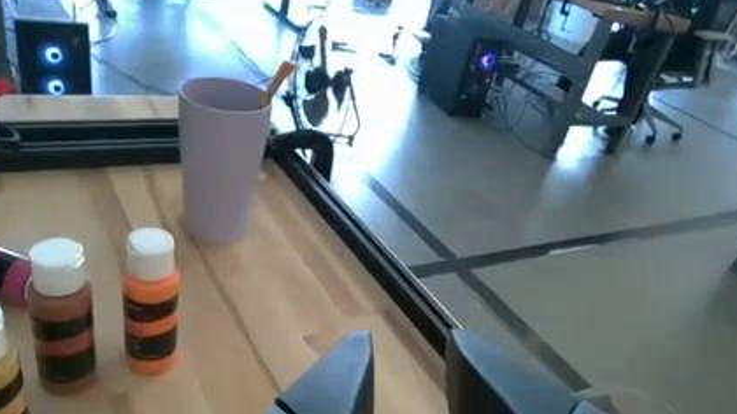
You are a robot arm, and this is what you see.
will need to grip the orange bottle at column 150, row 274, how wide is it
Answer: roughly 3.0 centimetres
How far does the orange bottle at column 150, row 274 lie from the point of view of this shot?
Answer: roughly 34.0 centimetres
